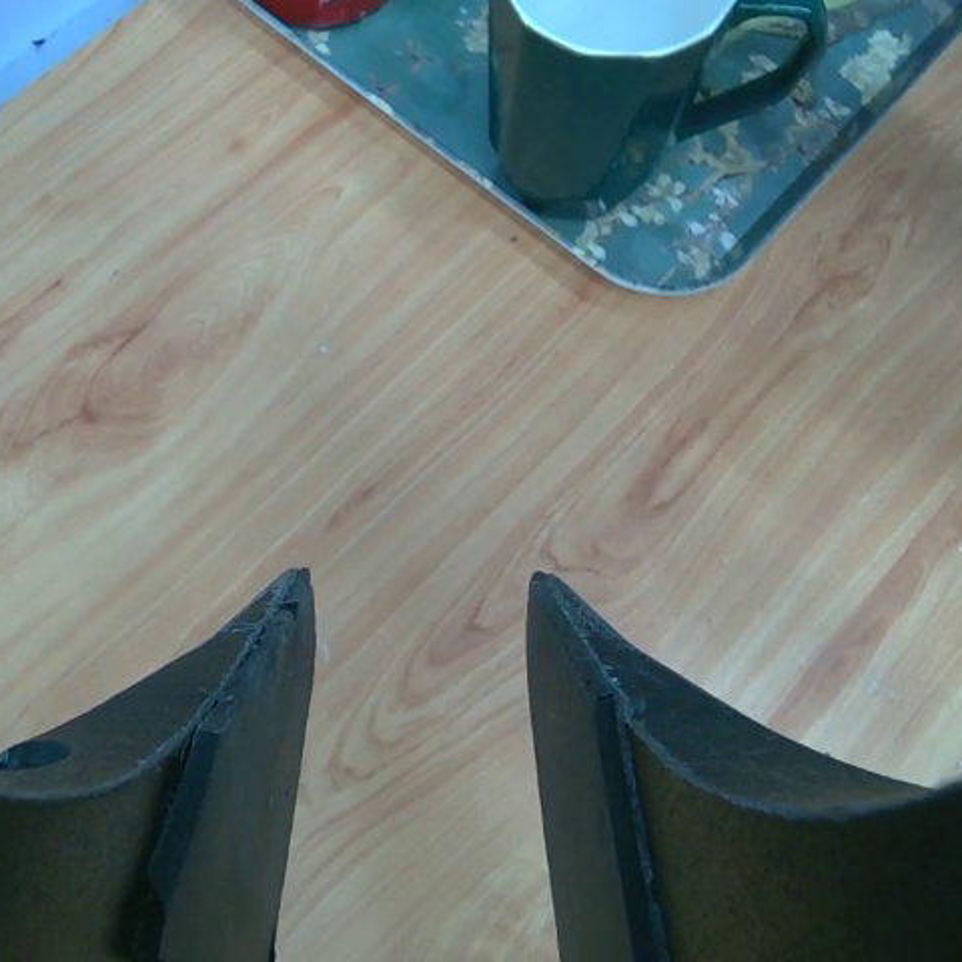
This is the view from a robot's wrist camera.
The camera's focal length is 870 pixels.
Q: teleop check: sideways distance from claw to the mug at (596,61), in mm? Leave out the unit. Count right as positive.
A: 55
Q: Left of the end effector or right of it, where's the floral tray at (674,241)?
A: right
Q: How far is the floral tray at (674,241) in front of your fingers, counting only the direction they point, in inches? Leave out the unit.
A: 9.5
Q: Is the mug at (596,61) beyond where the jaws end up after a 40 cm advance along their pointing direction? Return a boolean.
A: False
